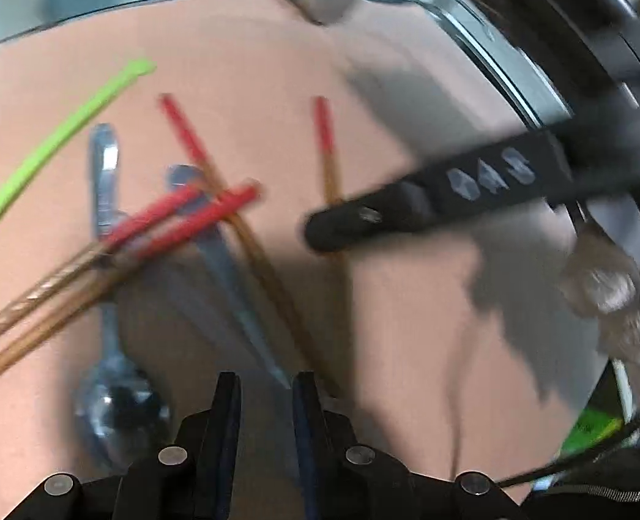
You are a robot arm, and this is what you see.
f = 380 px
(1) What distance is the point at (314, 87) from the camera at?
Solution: 22.0 cm
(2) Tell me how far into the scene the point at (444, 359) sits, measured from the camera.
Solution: 18.8 cm
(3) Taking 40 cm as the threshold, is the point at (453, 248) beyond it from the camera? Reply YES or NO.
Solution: NO
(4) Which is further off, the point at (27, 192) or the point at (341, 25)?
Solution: the point at (341, 25)
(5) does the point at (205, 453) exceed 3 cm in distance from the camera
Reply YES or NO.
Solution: YES
